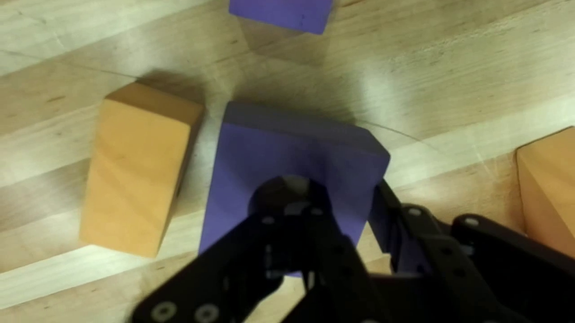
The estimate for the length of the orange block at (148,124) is 8.3 centimetres.
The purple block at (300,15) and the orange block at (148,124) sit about 7.8 centimetres from each other.
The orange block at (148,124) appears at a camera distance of 14.2 centimetres.
